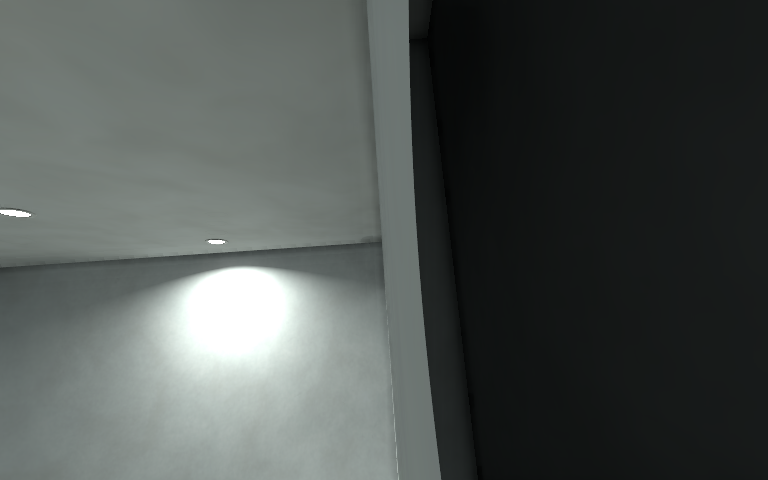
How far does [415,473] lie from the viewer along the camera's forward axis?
0.128 ft

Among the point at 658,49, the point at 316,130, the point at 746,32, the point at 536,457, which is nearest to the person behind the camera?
the point at 746,32

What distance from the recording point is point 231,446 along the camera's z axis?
2.17 meters

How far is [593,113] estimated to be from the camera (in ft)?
0.64

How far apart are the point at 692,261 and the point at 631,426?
0.10 metres

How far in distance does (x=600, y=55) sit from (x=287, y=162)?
44.59 inches

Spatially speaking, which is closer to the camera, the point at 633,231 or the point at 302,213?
the point at 633,231

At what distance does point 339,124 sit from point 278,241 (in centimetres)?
142.1

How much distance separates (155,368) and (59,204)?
1313mm

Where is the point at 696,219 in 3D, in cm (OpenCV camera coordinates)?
(12.1, -0.8, 13.5)

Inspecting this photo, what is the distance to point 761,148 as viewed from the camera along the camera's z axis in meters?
0.11

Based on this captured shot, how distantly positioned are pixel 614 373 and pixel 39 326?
330.6 centimetres

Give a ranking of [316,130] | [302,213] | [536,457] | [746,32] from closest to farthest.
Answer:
[746,32], [536,457], [316,130], [302,213]

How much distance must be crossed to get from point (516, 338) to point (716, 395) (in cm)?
20.4

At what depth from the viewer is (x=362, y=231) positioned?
2166 millimetres

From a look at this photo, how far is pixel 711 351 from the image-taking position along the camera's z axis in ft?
0.43

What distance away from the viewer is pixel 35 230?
5.675 feet

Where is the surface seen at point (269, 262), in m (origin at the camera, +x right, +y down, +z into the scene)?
(-0.801, 0.157, 2.441)

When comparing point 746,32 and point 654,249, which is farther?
point 654,249

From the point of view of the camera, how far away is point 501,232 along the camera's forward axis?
354 millimetres

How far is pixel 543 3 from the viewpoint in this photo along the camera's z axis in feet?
0.79

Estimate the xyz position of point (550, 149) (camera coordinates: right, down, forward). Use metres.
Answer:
(0.116, -0.063, 0.244)

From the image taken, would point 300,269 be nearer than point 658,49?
No
